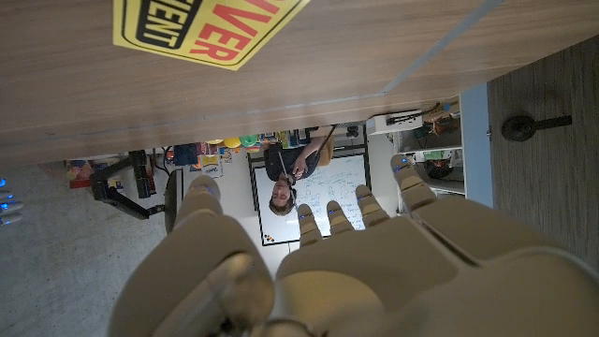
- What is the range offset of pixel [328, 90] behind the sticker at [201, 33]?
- 0.169 metres
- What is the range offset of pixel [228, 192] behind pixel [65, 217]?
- 1.492 metres
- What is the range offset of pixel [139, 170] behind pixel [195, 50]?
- 0.549 metres
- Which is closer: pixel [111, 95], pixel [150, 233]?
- pixel [111, 95]
